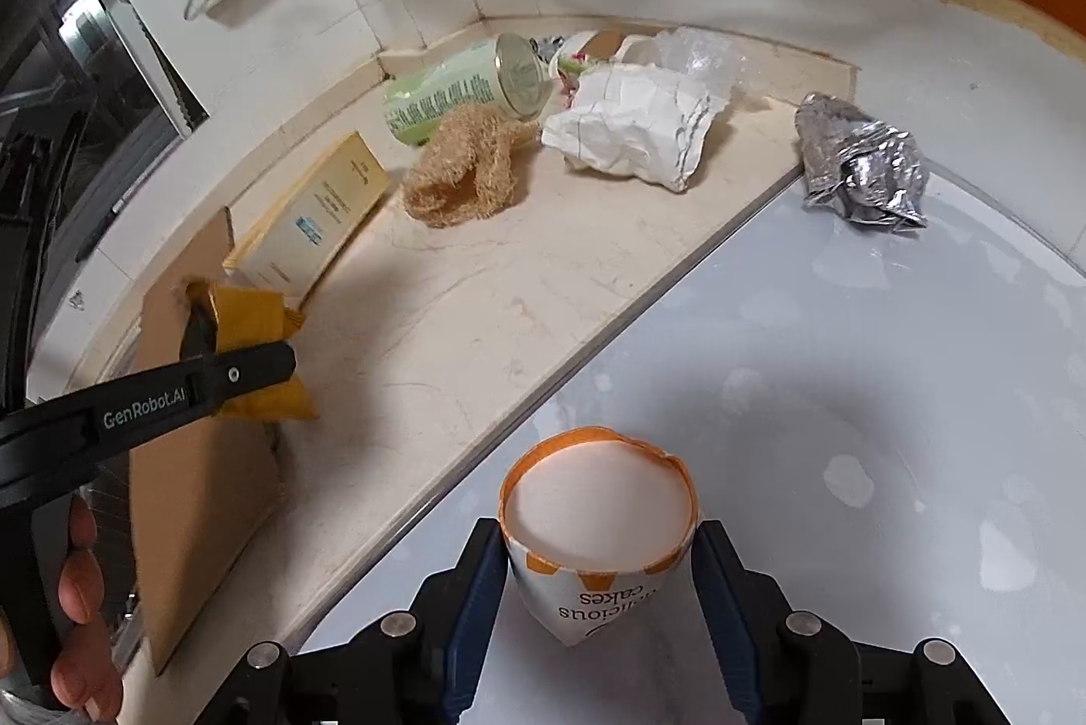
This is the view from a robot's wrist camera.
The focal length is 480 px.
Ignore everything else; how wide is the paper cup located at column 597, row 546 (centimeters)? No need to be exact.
approx. 5 cm
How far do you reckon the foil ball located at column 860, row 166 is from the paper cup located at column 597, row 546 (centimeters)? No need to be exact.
approx. 19 cm
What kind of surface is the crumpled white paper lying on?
It is lying on a cream-coloured, marble-patterned surface with a raised edge along the back.
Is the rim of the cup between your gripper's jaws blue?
No, the rim of the cup is orange.
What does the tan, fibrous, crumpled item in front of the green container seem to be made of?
Coarse natural plant fibre, like loofah
